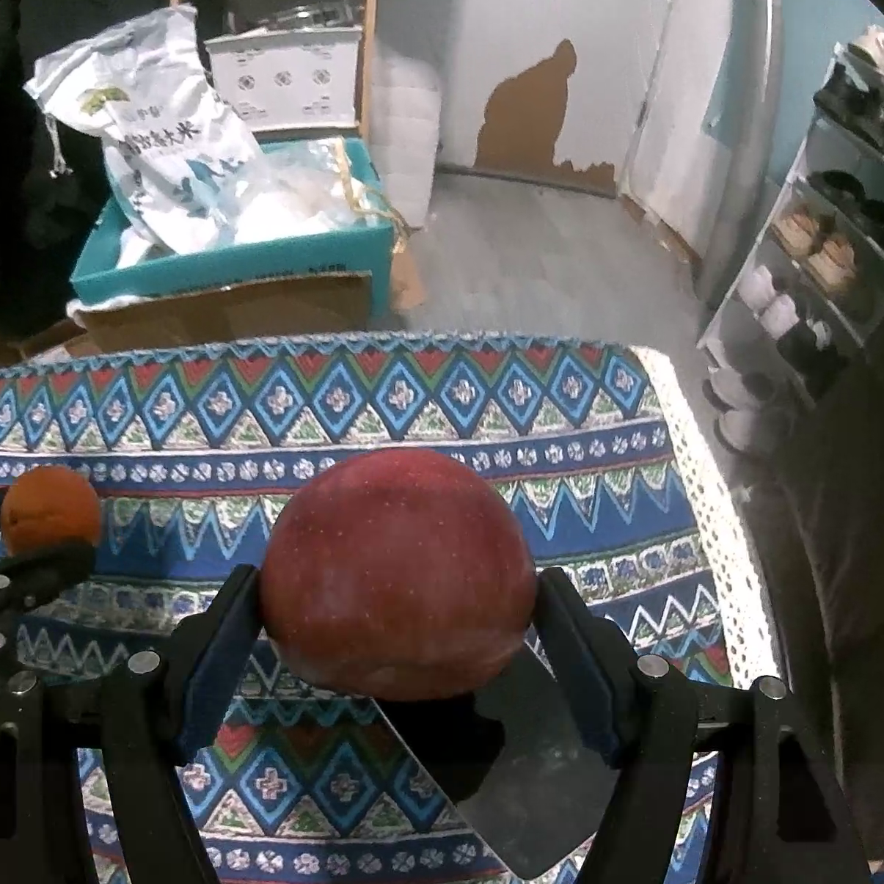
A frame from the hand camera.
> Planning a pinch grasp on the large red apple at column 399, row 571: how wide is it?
2.6in
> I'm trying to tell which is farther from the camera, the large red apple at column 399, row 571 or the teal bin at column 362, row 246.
the teal bin
